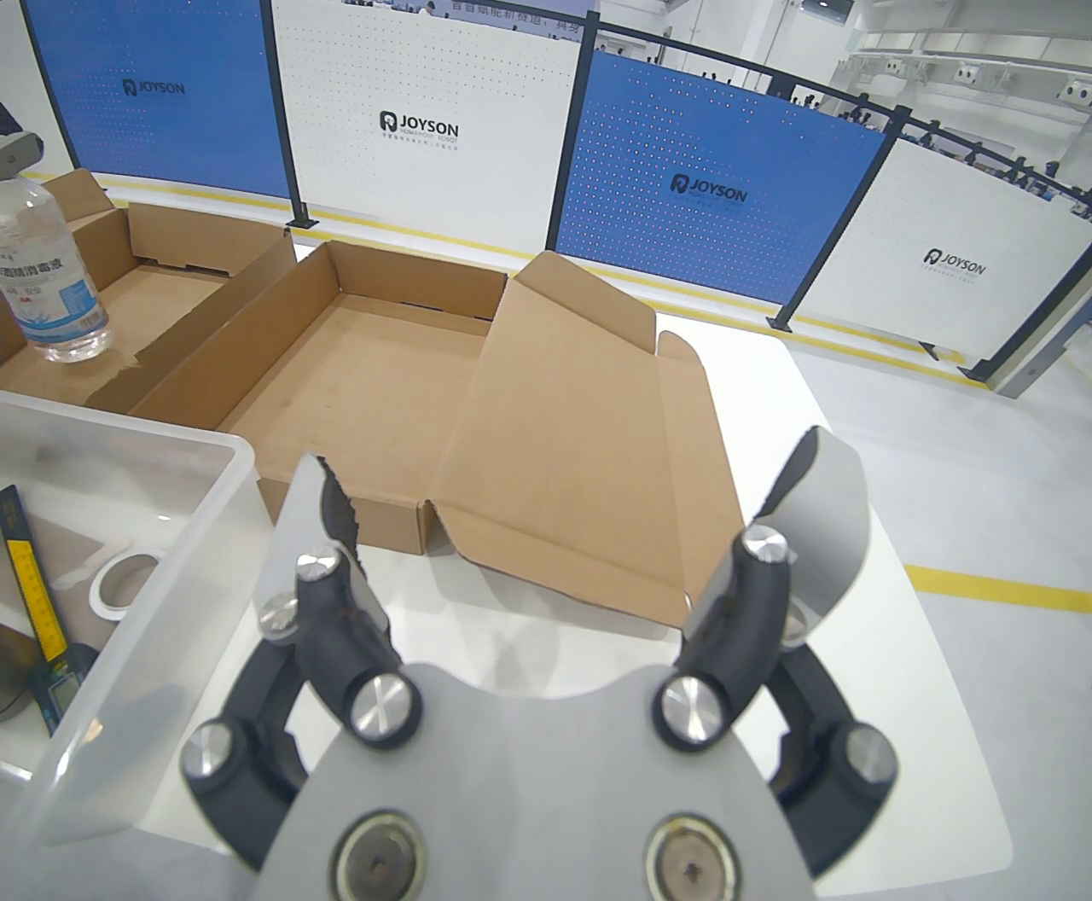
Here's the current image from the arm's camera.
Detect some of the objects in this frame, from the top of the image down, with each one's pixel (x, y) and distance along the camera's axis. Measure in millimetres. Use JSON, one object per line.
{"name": "white partition panel", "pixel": [450, 128], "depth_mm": 1988}
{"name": "blue partition panel", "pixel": [675, 174], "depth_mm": 2000}
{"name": "white partition panel", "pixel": [940, 250], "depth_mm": 2012}
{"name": "open cardboard box", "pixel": [165, 279], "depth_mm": 461}
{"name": "open cardboard box", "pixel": [542, 417], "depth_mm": 342}
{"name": "white tape roll", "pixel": [103, 596], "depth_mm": 226}

